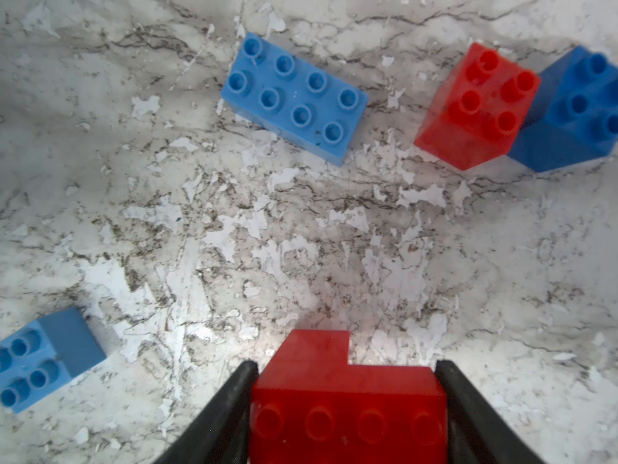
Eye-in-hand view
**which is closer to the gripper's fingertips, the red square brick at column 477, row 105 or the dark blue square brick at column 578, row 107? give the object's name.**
red square brick

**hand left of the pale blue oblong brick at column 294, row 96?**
No

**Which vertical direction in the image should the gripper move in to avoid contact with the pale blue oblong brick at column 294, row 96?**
down

